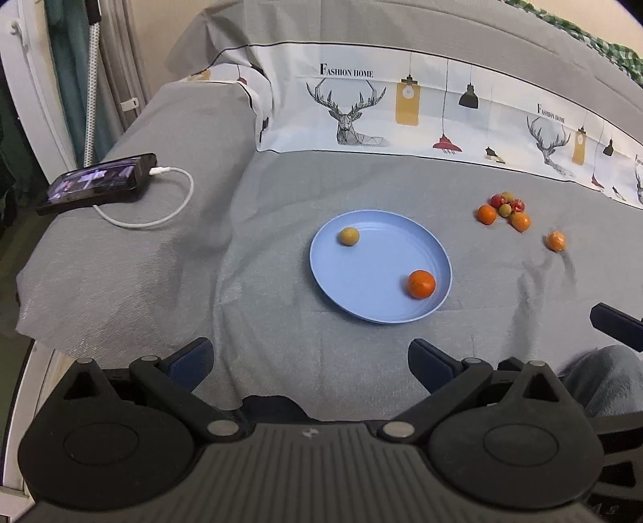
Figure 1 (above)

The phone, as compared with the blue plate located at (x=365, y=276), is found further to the left in the image.
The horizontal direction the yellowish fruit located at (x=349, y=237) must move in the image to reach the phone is left.
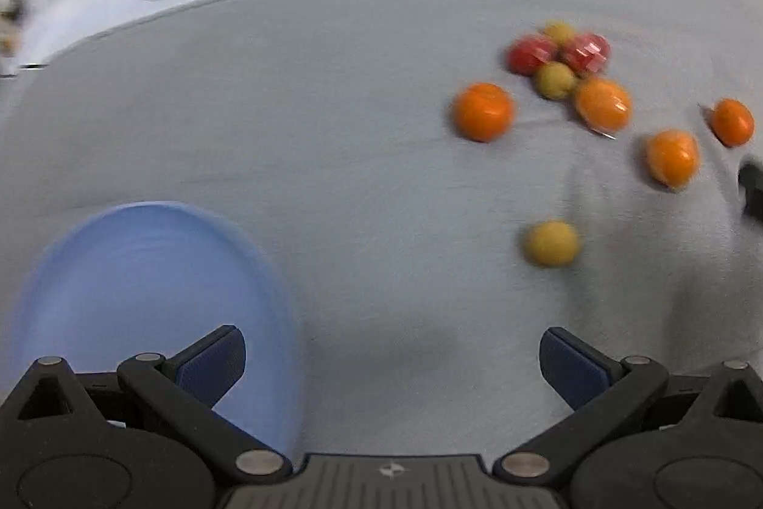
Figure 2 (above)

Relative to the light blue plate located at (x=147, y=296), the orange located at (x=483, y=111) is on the right in the image.
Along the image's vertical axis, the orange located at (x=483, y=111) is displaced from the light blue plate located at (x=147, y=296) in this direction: up.
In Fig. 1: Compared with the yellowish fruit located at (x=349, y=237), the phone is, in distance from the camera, closer.
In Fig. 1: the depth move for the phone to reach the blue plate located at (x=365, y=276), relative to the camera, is farther
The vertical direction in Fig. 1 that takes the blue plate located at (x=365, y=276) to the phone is up.
